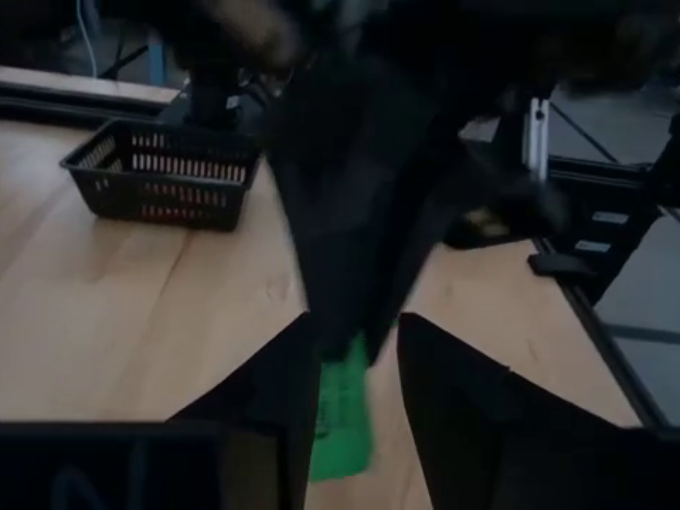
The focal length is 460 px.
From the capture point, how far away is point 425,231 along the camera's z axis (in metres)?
0.144

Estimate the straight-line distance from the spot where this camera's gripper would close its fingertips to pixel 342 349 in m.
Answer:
0.017

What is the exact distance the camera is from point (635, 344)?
1638 millimetres

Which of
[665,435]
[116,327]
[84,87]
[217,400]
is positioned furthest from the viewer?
[84,87]

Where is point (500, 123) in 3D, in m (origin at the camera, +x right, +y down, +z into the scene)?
(0.190, -0.155, 0.551)

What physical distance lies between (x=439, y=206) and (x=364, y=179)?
3.1 cm

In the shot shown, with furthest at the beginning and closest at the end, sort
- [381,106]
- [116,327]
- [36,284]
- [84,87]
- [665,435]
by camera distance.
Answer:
1. [84,87]
2. [36,284]
3. [116,327]
4. [381,106]
5. [665,435]

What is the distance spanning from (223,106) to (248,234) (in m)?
0.208

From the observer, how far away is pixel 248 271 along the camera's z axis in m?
0.372

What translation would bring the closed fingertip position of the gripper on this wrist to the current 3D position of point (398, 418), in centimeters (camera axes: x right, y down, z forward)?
(2.9, 7.9, 16.9)

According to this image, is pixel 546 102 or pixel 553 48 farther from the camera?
pixel 546 102

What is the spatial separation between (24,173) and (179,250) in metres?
0.203

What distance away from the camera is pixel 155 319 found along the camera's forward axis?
313mm

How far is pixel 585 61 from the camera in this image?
0.462 ft

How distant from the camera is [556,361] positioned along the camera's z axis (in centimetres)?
33.8

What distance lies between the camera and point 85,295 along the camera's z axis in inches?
12.68

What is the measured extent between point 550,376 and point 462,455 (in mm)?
290

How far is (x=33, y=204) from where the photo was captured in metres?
0.401

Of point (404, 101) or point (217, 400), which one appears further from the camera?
point (404, 101)

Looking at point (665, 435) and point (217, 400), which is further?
point (217, 400)

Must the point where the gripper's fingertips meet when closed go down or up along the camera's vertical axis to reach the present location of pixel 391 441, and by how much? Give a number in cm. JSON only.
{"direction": "down", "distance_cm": 8.8}

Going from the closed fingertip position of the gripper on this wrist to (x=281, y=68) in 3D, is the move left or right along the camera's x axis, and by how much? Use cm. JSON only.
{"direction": "left", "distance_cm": 2.4}

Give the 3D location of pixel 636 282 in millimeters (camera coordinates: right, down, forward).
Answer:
(1254, 117, 1968)

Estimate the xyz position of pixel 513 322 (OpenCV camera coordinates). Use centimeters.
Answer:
(13.7, 5.3, 36.8)

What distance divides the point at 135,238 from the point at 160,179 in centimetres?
5.7

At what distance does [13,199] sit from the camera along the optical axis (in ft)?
1.329

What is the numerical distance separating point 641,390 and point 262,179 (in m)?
0.388
